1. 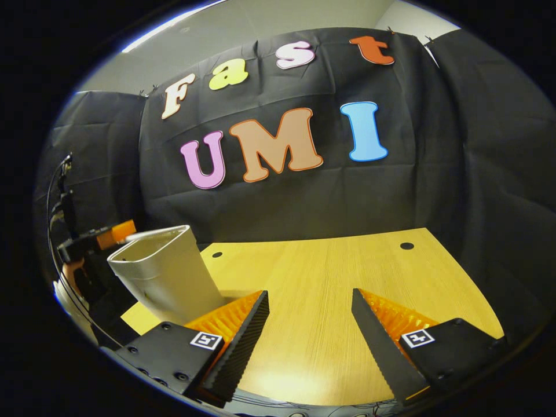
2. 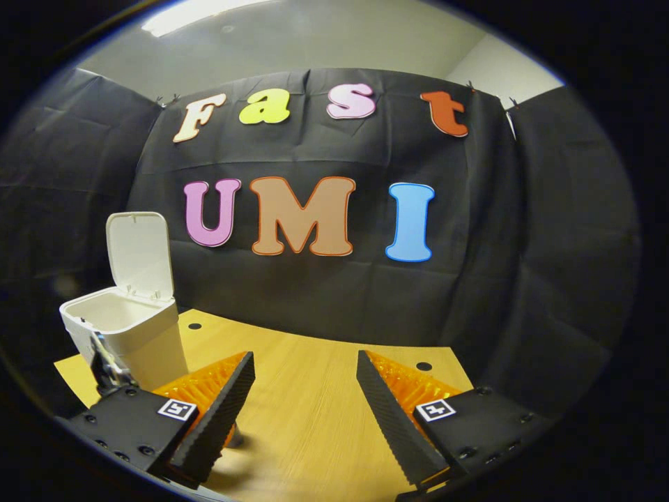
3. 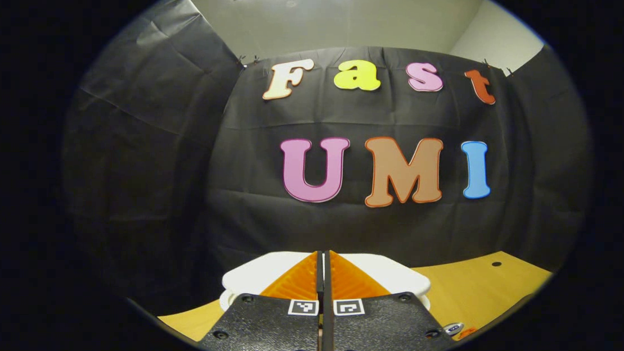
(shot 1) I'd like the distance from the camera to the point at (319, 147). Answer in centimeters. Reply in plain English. It's about 70.8 centimetres away.
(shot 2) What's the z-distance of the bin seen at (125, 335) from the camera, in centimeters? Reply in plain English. 19.4 centimetres or so.
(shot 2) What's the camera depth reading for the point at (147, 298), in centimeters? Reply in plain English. Depth: 32.8 centimetres.
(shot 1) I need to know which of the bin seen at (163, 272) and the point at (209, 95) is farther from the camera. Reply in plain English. The more distant is the point at (209, 95).
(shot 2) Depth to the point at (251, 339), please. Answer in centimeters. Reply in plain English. I'd estimate 70.2 centimetres.
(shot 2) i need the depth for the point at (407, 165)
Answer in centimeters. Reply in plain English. Looks like 70.9 centimetres.
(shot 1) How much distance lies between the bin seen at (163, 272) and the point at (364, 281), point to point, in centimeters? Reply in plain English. My estimate is 50.7 centimetres.
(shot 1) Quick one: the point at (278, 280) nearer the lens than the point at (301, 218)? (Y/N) Y
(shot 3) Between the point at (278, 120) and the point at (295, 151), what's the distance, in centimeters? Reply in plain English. Best guess: 20.5 centimetres.
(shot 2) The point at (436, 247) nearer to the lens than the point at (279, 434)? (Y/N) N
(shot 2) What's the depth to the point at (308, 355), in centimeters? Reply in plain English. 64.7 centimetres from the camera.
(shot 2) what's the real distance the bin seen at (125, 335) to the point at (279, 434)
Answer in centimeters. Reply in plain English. About 35.9 centimetres, straight-line.
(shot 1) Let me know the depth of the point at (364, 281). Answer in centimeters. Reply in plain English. Around 46.0 centimetres.
